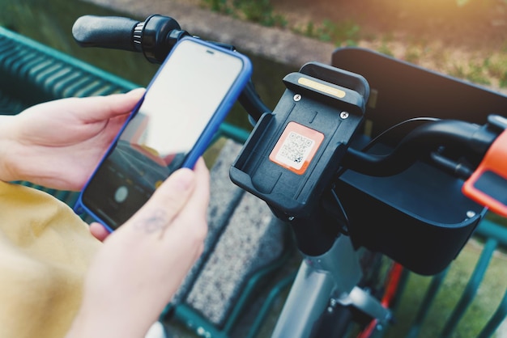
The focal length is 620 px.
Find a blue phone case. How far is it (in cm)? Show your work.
Location: (205, 133)
Edge pixels: (78, 213), (249, 60)
Apparent span = sqrt((249 - 78)**2 + (213 - 60)**2) = 229 px
Actual span ~ 16.3 cm
Depth = focal length * actual span / apparent span = 620 * 16.3 / 229 = 44.1 cm
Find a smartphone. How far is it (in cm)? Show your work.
Location: (165, 129)
Edge pixels: (94, 217), (227, 50)
Apparent span = sqrt((227 - 94)**2 + (217 - 50)**2) = 213 px
Actual span ~ 16.4 cm
Depth = focal length * actual span / apparent span = 620 * 16.4 / 213 = 47.7 cm
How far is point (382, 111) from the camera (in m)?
0.502
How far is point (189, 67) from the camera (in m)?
0.470
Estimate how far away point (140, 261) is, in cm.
38.3
